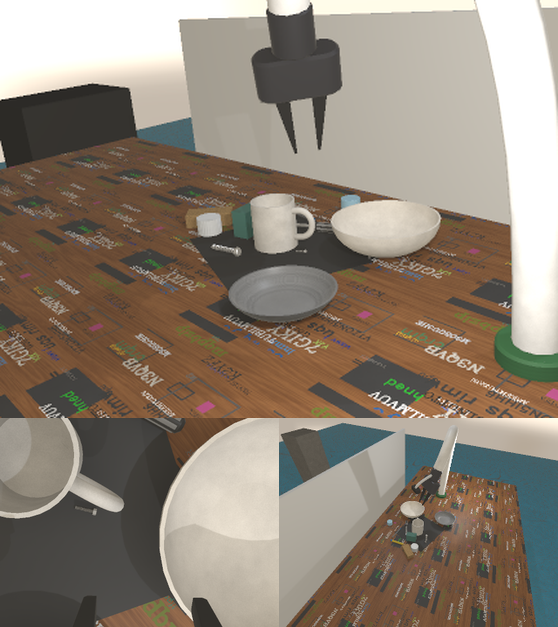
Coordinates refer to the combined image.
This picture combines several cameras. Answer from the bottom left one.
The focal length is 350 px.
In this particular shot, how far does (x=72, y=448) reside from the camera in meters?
0.26

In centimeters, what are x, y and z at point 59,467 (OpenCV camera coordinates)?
(-6.1, -4.2, 26.3)

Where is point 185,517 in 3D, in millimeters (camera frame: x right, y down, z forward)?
(36, -4, 277)

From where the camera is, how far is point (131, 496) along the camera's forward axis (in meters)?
0.28

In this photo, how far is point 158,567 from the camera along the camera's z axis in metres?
0.29

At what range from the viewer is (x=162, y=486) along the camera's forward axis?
28.1cm

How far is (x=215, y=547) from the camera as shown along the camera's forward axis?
29.2cm

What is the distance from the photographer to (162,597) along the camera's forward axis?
0.30 m

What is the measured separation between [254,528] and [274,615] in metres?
0.07

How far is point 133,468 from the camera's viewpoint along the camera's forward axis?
0.28m

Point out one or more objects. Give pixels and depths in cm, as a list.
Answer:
- bowl (276, 528): 29.6 cm
- bolt (87, 509): 27.3 cm
- mug (20, 455): 25.7 cm

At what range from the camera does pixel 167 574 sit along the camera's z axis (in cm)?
24.2
